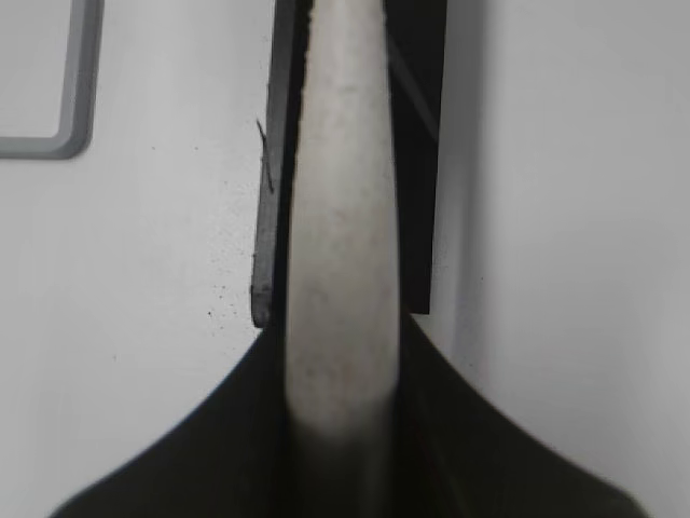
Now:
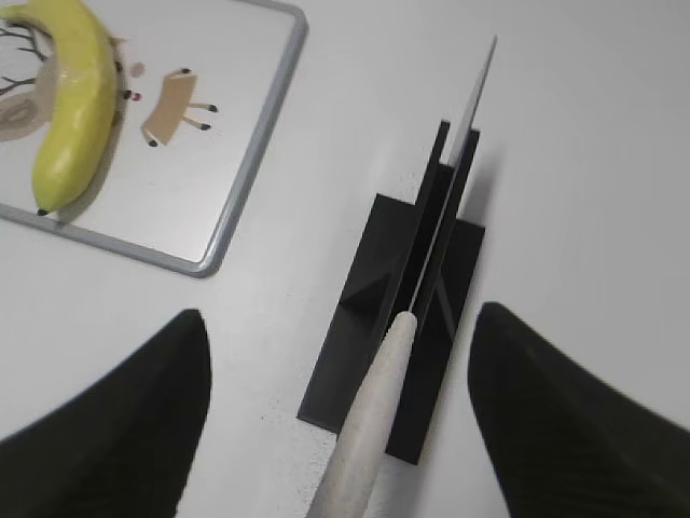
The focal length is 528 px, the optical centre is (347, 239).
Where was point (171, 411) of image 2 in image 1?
on the gripper
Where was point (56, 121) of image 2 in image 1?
out of view
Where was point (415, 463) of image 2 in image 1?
[428, 312]
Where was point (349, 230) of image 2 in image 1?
[252, 27]
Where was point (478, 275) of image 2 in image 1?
[451, 37]
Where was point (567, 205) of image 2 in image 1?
out of view
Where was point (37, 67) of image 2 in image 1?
out of view
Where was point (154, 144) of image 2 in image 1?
out of view
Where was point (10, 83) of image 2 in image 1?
out of view
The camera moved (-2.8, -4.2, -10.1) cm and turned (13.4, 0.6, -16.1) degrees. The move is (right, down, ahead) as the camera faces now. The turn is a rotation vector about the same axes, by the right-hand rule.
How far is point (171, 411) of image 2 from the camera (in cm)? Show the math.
In image 1: it moves with the camera, so can't triangulate
Depth ≈ 9.8 cm
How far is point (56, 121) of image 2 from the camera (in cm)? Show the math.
In image 1: out of view, so can't triangulate
Depth ≈ 35.4 cm
